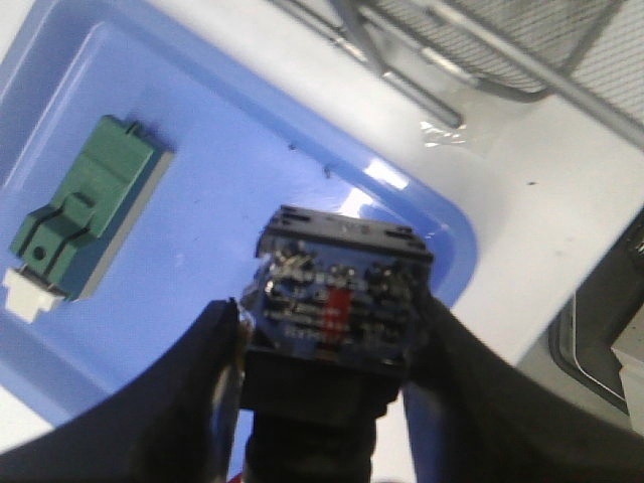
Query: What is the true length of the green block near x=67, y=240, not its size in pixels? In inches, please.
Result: 4.6 inches
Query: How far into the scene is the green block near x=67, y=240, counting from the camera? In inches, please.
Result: 12.3 inches
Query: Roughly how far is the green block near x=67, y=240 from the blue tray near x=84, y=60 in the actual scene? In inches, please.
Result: 5.3 inches
